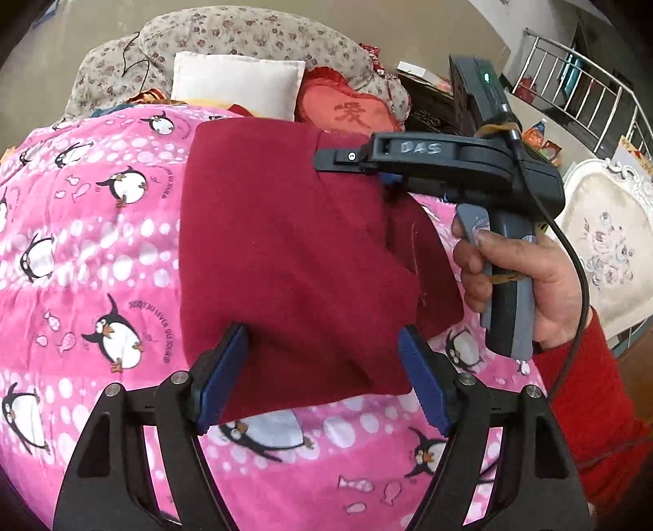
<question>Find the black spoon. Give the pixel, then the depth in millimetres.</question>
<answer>can't see any black spoon</answer>
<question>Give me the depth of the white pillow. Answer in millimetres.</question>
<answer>525 millimetres</answer>
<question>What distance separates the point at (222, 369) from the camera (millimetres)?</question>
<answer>83 millimetres</answer>
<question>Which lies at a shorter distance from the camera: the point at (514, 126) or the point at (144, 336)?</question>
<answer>the point at (514, 126)</answer>
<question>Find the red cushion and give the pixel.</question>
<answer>(350, 110)</answer>
